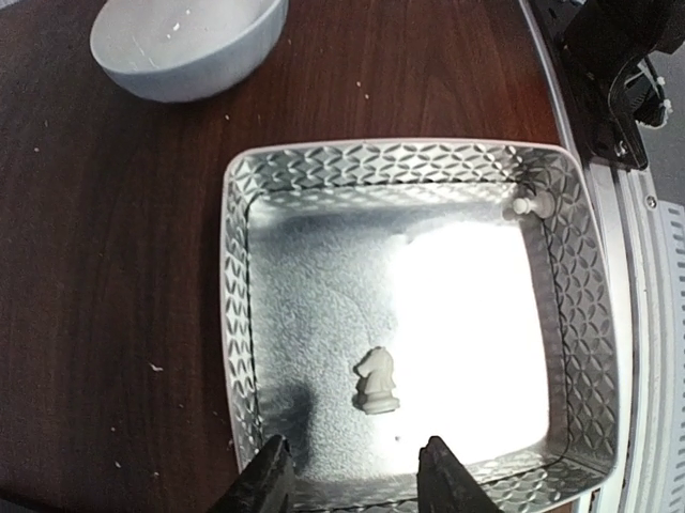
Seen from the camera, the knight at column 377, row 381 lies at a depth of 17.2 cm.
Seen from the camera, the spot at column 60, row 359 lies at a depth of 16.3 cm.
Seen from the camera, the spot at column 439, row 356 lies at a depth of 17.7 cm.
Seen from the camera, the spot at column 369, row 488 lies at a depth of 16.1 cm.
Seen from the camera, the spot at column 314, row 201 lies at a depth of 18.8 cm.
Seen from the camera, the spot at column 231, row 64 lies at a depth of 15.5 cm.
